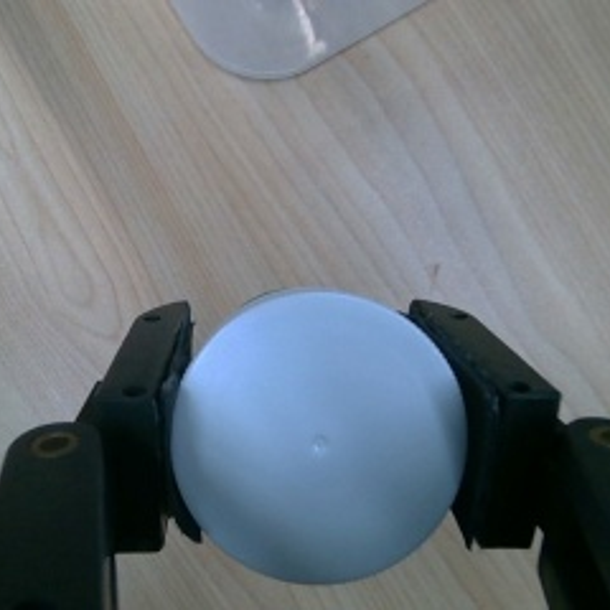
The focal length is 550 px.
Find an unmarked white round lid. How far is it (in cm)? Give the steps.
Pixel: (318, 425)
Opposite edges: (174, 437), (463, 437)
Apparent size = 463 − 174 = 289 px
True size ≈ 4.1 cm
Distance = focal length × true size ÷ apparent size = 550 × 4.1 ÷ 289 = 7.8 cm
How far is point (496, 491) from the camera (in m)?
0.075
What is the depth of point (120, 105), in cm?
18.1
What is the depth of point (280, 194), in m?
0.184
